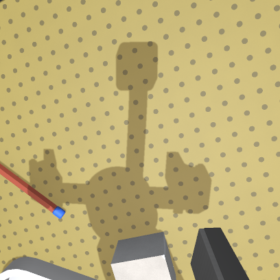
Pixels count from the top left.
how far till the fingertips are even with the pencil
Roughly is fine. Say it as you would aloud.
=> Fourteen centimetres.
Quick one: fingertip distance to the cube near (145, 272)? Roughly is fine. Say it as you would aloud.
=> Thirteen centimetres.
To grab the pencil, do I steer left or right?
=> Left.
